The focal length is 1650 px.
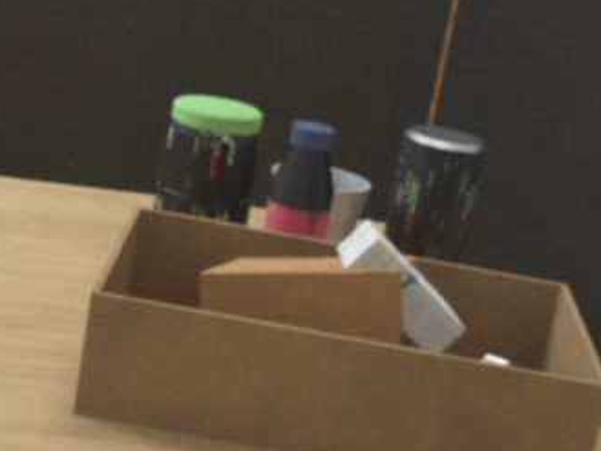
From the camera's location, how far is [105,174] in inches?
65.16

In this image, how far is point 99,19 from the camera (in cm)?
160.9

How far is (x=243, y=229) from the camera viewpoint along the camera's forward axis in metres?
1.125

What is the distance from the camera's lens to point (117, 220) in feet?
4.465

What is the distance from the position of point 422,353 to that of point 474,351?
212 millimetres

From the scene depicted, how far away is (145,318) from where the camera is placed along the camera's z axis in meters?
0.938

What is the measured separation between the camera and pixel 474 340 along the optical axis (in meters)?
1.141

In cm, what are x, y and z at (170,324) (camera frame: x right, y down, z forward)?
(-7.4, 5.6, 93.8)

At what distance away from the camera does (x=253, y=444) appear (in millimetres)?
956

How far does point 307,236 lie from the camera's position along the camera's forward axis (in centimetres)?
116.9

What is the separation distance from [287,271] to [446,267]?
0.180m

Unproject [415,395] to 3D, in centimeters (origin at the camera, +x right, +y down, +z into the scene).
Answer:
(6.6, 9.7, 94.5)

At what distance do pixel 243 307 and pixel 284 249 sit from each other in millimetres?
150

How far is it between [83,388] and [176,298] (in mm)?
199
